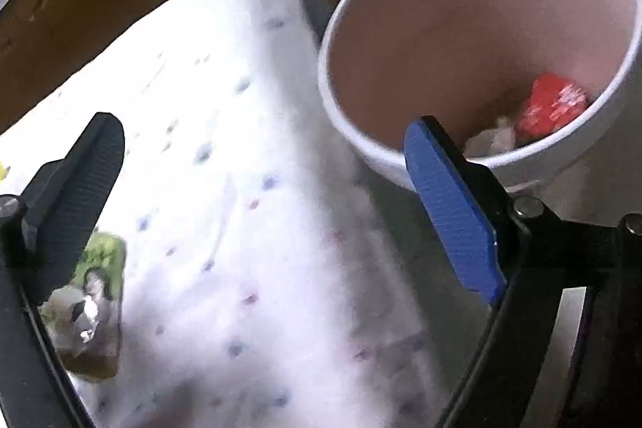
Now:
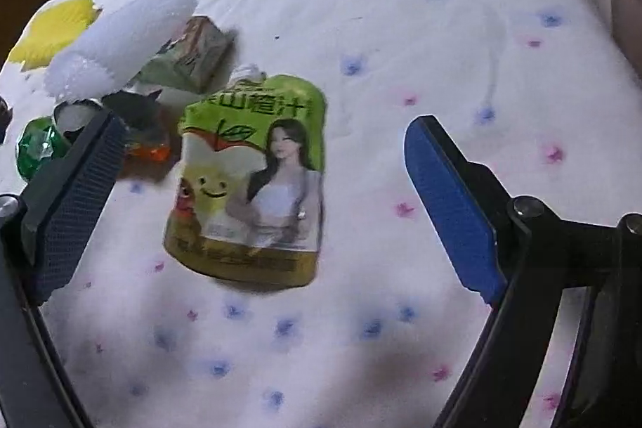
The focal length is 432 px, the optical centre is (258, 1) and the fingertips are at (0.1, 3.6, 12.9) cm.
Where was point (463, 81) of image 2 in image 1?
[202, 238]
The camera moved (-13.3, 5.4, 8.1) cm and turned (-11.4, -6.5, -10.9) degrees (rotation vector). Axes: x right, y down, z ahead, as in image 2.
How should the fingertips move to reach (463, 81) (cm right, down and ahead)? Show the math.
Match in image 1: (202, 238)
Lens distortion: too large to triangulate
Estimated depth ~ 19.6 cm
Right of the camera ~ 10.3 cm
Down from the camera ~ 4.0 cm
From the fingertips = (right, down, depth) - fingertips = (10.3, 4.0, 19.6) - (0.1, 3.6, 12.9) = (10.2, 0.4, 6.7) cm
If I closed now, would that point be between the fingertips? no
